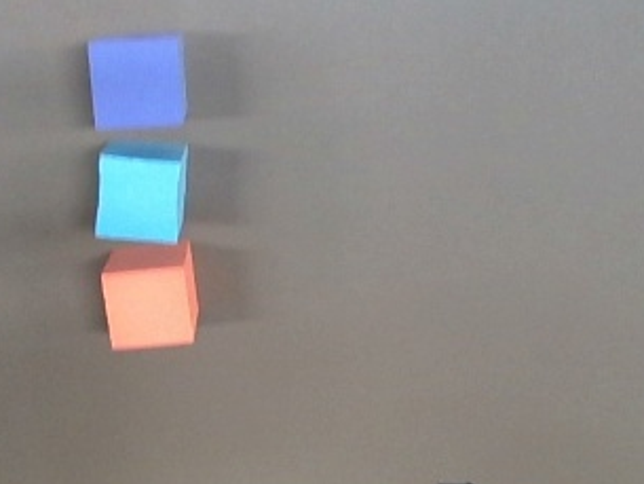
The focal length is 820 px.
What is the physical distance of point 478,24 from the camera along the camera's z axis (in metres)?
0.611

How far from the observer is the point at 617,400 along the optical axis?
0.727m

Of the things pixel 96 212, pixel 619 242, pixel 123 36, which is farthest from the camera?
pixel 619 242

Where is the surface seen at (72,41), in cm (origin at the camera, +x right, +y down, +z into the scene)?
(-18.6, -15.0, 59.0)

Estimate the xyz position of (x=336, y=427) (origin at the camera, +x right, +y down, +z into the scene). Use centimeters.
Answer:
(1.1, 16.0, 71.7)

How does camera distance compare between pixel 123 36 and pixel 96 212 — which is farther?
pixel 96 212

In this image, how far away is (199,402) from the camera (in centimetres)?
69.9

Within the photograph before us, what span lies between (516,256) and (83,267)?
0.350m

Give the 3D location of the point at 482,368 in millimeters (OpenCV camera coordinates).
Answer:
(134, 106, 708)

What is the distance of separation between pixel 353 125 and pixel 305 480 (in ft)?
1.047

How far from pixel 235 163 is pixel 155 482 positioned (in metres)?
0.299

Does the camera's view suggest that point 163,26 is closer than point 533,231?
Yes

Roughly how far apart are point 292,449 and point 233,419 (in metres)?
0.059

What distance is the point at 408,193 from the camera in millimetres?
651

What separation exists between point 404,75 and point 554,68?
0.113m

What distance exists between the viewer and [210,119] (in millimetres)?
619

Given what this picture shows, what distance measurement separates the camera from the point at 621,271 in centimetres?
68.7

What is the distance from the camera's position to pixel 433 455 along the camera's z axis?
2.404 feet

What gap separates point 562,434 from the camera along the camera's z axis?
73.5cm

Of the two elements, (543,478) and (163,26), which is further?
(543,478)

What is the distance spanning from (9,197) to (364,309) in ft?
0.983

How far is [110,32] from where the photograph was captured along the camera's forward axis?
23.26 inches

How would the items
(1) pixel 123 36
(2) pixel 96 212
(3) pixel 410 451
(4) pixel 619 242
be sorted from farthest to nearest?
(3) pixel 410 451 → (4) pixel 619 242 → (2) pixel 96 212 → (1) pixel 123 36
